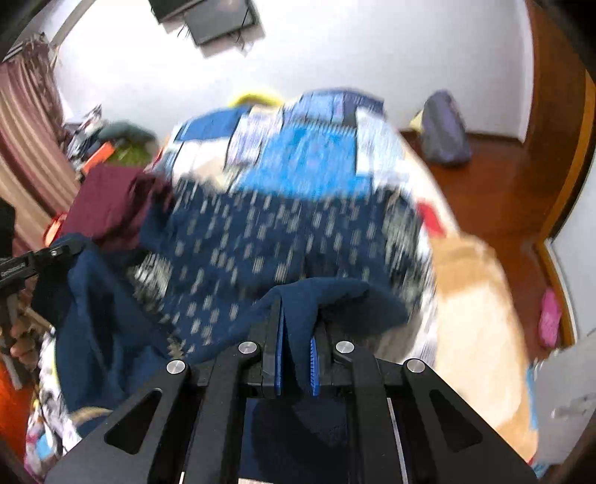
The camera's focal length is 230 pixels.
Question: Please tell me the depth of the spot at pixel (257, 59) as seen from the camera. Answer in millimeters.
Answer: 1024 millimeters

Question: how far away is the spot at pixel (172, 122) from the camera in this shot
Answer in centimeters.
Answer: 137.2 centimeters

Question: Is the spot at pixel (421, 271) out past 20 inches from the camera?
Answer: no

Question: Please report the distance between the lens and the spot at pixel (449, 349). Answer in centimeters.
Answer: 19.3 centimeters

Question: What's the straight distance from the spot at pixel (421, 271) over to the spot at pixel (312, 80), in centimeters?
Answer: 134.4 centimeters

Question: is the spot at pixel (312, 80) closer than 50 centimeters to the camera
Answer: no

